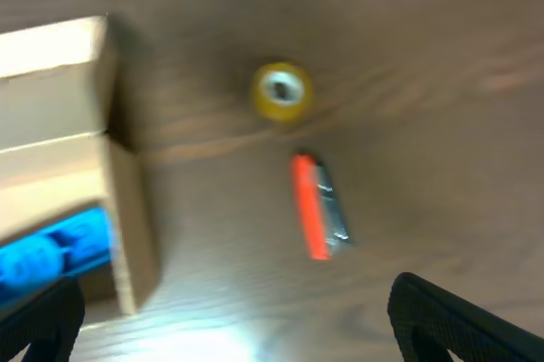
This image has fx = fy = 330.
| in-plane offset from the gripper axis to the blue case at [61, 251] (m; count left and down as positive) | 0.16, 0.12 |
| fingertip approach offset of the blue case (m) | 0.18 |
